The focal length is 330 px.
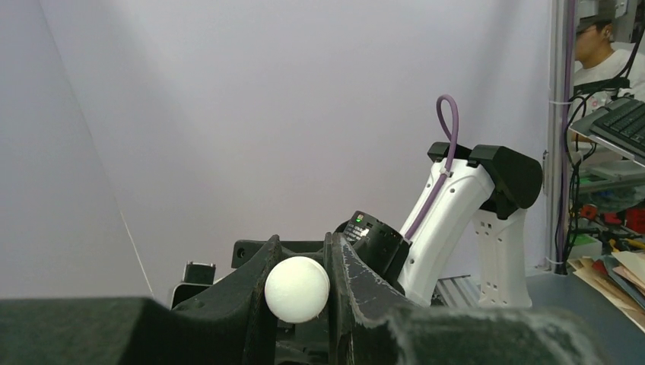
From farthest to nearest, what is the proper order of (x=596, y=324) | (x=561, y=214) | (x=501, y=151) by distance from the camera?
(x=561, y=214) > (x=596, y=324) > (x=501, y=151)

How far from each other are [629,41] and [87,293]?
111.8cm

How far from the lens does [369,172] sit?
0.759m

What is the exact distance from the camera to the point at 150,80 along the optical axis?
2.296 feet

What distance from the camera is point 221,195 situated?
778 mm

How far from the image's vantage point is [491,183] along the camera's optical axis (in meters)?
0.389

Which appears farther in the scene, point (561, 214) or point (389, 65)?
point (561, 214)

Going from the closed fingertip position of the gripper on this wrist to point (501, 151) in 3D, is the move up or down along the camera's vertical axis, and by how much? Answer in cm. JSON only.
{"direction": "up", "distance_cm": 6.3}

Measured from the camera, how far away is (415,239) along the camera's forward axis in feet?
1.210

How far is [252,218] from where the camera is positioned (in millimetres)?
795

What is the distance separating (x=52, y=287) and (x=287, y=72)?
0.603 metres

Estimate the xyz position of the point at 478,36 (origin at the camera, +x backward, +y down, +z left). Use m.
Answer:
(-0.671, -0.309, -0.313)

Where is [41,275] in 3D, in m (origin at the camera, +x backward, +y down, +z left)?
(-0.569, 0.159, 0.504)

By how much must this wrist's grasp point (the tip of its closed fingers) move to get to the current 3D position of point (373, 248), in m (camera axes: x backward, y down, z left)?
(-0.166, 0.036, -0.052)

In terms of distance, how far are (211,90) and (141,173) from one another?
0.266 meters

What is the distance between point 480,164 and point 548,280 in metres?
0.589

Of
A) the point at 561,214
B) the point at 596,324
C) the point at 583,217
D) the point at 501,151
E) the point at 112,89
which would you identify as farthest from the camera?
the point at 583,217

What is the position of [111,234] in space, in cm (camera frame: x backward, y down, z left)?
(-75.6, 11.5, 50.5)

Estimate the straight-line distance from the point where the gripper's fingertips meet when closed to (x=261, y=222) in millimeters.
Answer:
673

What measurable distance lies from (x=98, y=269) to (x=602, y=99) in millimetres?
1168

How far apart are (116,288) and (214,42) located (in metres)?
0.594

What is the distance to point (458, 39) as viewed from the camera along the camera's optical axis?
673 millimetres

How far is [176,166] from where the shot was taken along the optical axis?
2.490ft

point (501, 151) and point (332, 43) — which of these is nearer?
point (501, 151)

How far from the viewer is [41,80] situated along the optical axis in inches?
24.90

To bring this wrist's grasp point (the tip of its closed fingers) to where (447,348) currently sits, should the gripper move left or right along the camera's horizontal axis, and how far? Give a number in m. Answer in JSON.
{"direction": "right", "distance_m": 0.020}
